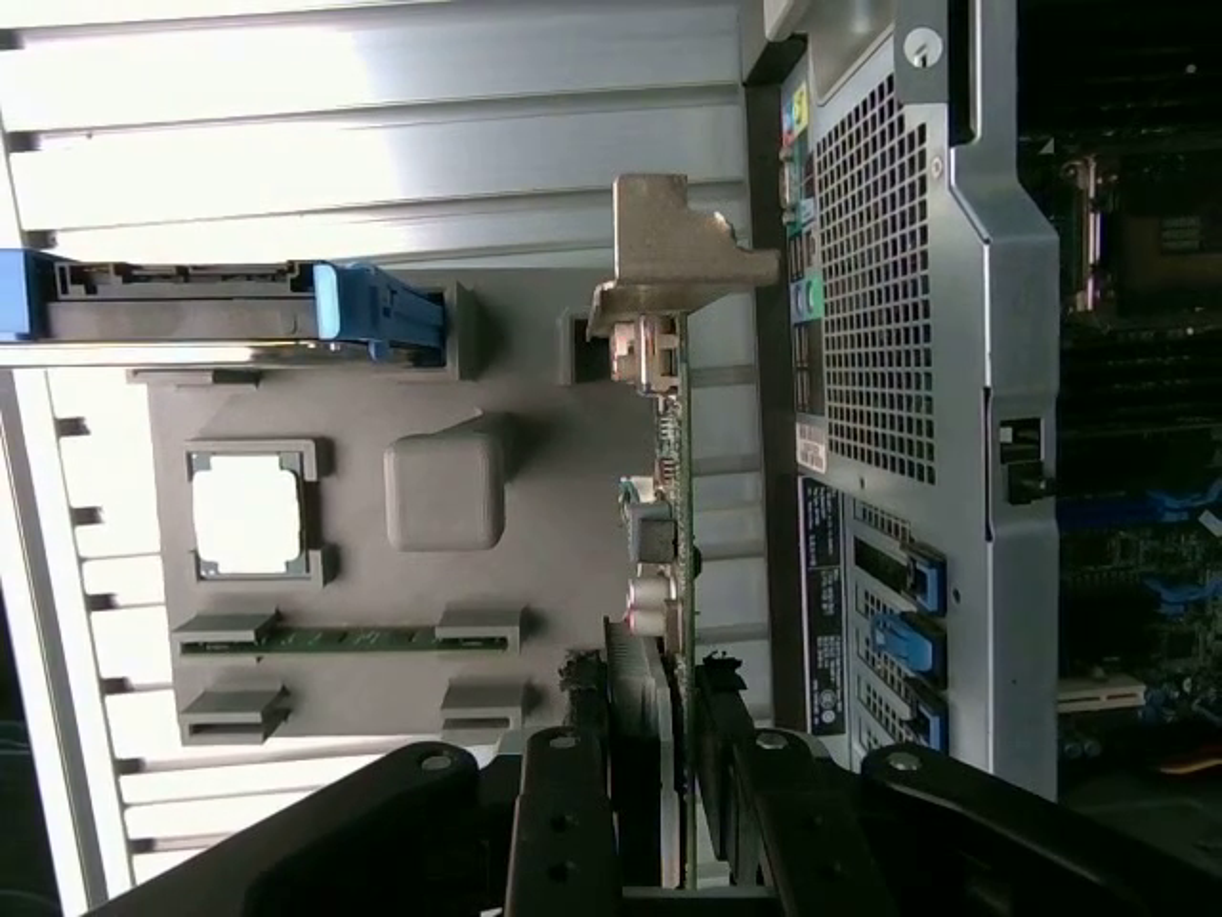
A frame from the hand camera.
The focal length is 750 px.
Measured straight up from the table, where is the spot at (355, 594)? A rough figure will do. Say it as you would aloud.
Zero centimetres.

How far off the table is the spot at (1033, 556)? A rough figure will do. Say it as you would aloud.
Fifteen centimetres.

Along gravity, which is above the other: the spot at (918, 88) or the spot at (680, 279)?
The spot at (680, 279).

